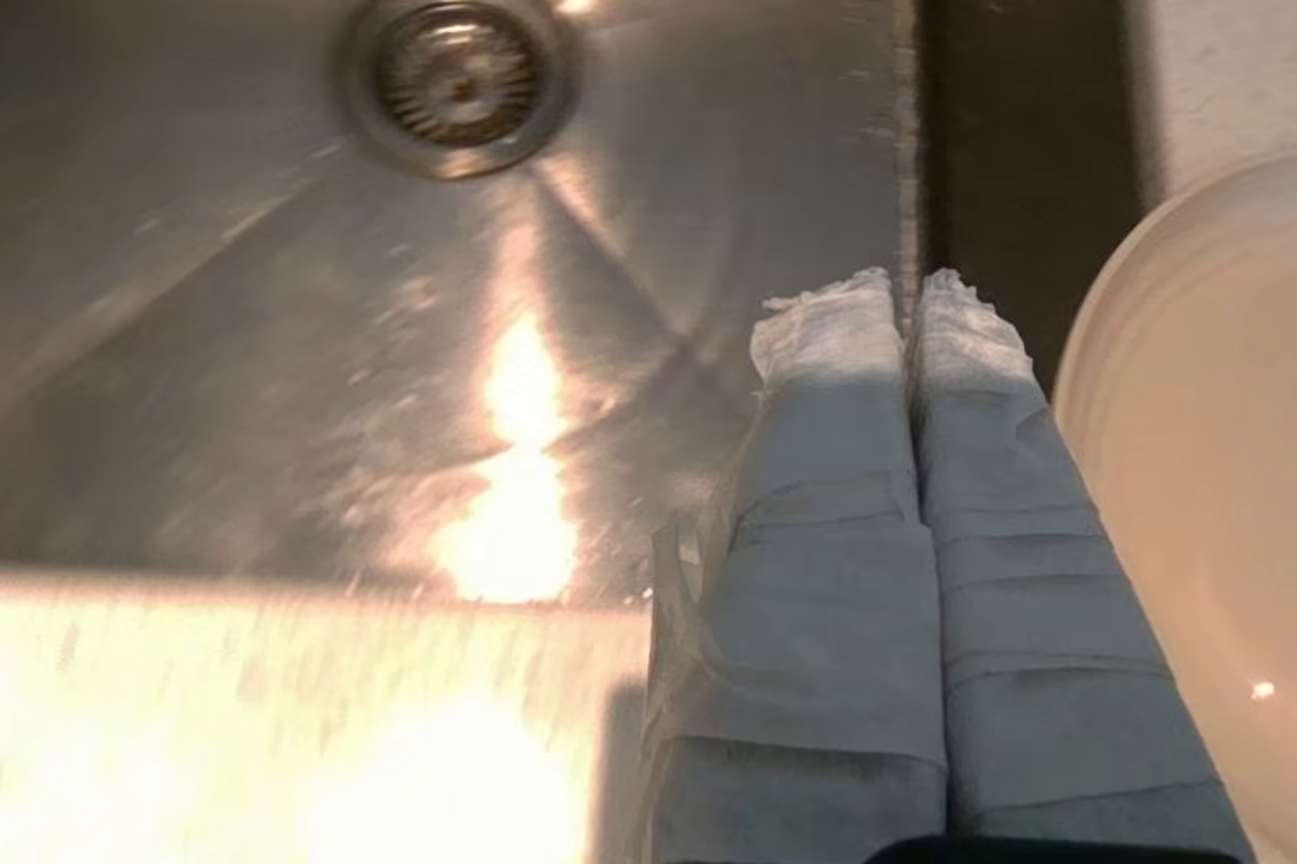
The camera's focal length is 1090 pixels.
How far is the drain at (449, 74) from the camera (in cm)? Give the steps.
Real size: about 10.9 cm
Edge pixels: (346, 74), (568, 74)
Size in pixels = 568 - 346 = 222 px
Distance = focal length * real size / size in pixels = 1090 * 10.9 / 222 = 53.5 cm
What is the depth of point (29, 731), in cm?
24.2
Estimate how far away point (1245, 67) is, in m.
0.342
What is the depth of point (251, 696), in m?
0.252
